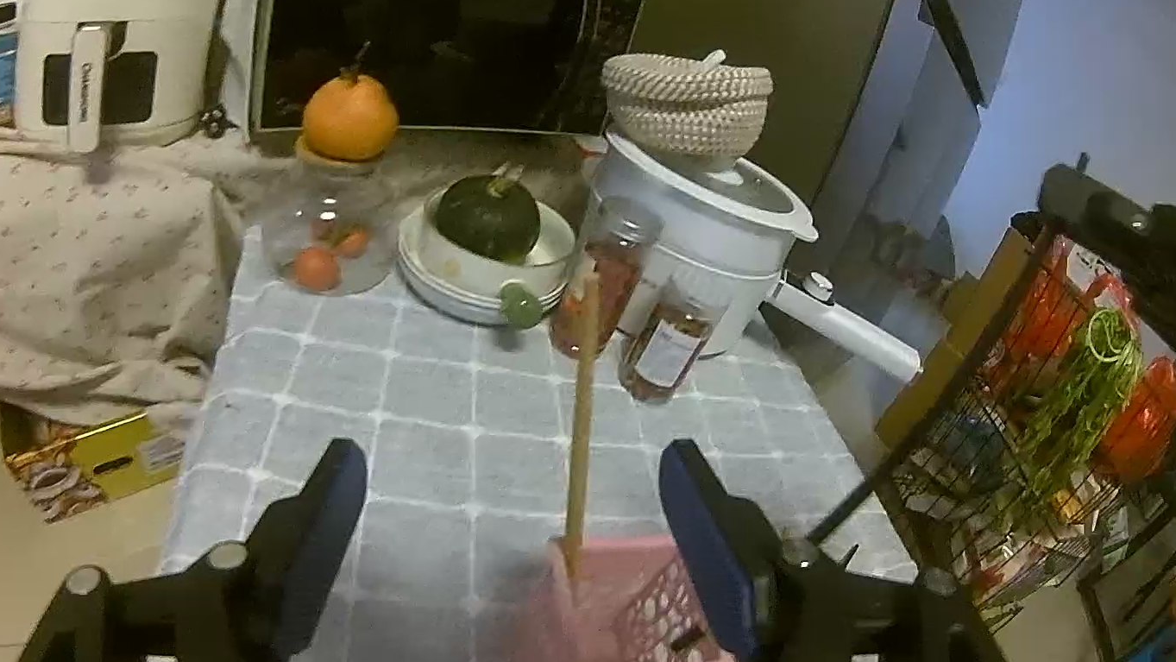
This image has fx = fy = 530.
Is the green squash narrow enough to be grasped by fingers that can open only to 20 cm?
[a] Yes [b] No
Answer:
[a] Yes
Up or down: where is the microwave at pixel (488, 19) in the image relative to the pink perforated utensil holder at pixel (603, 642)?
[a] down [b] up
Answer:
[b] up
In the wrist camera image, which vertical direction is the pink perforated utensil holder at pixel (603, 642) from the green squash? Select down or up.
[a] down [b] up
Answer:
[a] down
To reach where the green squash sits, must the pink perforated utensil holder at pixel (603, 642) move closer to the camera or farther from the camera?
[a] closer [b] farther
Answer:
[b] farther
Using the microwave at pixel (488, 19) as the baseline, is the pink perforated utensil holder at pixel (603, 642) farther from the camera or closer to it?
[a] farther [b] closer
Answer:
[b] closer
